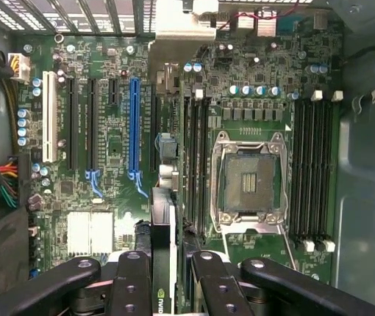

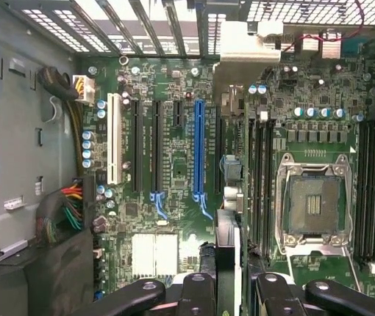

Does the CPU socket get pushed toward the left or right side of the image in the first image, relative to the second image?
left
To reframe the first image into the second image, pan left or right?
left
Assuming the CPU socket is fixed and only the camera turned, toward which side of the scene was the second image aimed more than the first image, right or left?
left
